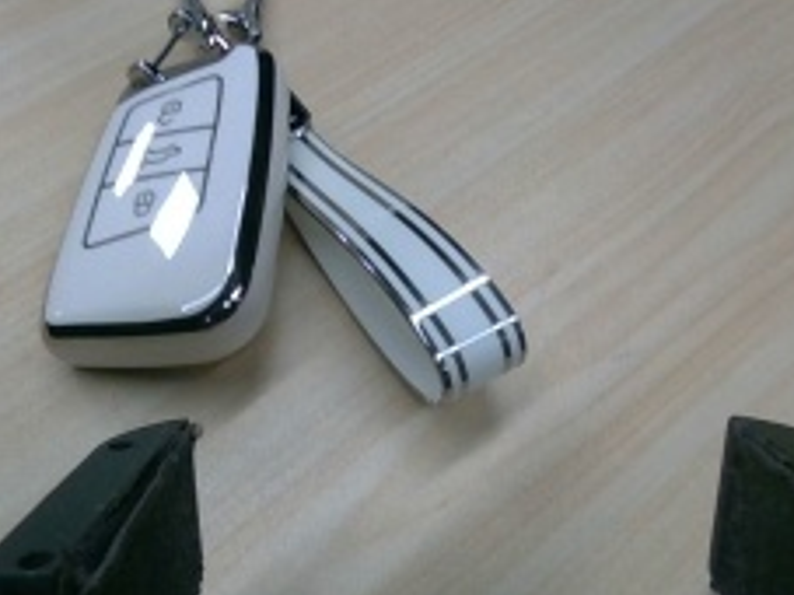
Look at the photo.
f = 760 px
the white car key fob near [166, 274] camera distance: 5.0 in
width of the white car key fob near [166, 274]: 1.5 in
